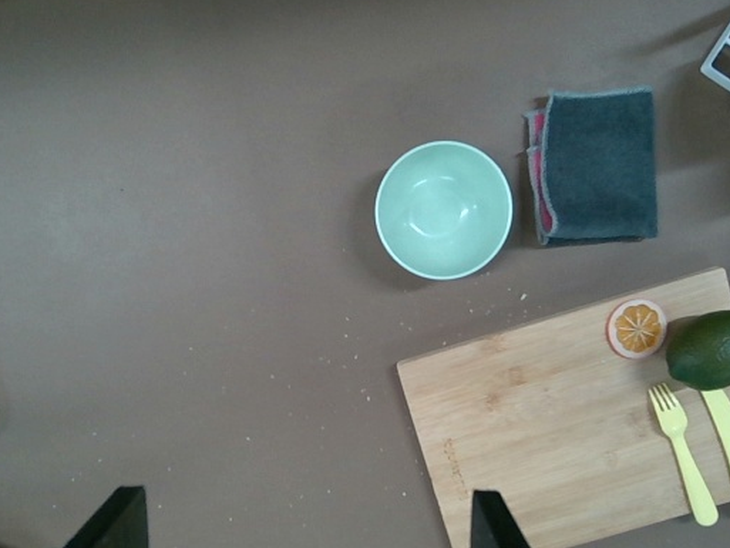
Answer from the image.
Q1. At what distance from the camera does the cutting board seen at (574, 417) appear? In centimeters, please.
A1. 54.5 cm

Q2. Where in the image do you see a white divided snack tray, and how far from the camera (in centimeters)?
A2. White divided snack tray not visible

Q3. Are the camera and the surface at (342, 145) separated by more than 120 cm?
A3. No

